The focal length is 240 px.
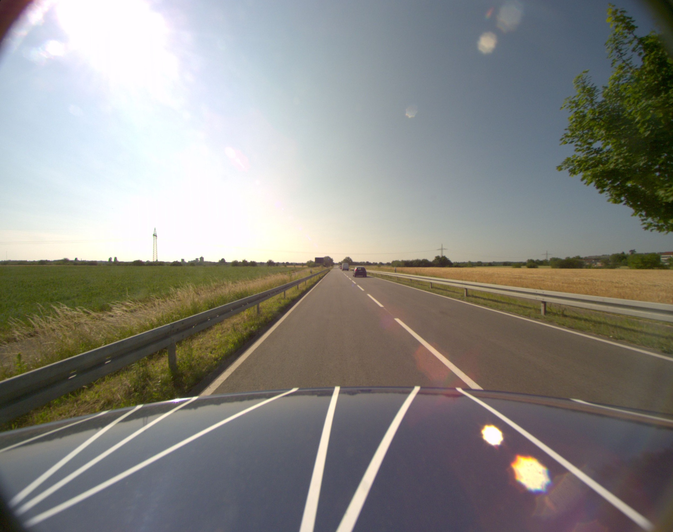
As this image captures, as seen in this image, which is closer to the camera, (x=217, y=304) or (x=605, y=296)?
(x=217, y=304)

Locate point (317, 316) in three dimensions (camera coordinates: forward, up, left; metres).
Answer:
(8.10, -1.62, 0.69)

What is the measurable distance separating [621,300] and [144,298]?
26270mm

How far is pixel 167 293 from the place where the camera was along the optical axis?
53.7 feet

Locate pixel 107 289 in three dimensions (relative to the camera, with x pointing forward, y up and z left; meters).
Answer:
(17.27, -1.50, 16.86)

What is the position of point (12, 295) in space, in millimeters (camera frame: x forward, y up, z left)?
(14691, -1649, 20256)

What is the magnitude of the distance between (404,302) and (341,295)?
4104 mm

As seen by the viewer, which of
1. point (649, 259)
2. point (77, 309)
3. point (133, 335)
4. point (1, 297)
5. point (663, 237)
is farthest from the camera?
point (649, 259)

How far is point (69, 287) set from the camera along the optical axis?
18709 millimetres

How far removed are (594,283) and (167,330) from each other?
28.8 metres

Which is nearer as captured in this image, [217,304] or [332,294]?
[217,304]

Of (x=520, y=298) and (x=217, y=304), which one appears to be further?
(x=217, y=304)

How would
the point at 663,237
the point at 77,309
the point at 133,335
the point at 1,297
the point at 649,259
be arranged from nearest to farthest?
the point at 133,335, the point at 663,237, the point at 77,309, the point at 1,297, the point at 649,259

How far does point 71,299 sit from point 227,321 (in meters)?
15.3

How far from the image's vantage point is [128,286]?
60.8 ft

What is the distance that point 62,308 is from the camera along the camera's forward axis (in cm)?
1038

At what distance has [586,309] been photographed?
5.45 m

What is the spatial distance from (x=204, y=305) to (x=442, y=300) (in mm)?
9547

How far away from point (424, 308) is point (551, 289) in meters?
14.9

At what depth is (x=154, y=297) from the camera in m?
14.0

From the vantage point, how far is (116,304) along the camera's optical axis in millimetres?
11562

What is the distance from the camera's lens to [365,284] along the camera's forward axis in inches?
781

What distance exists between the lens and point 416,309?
869 cm
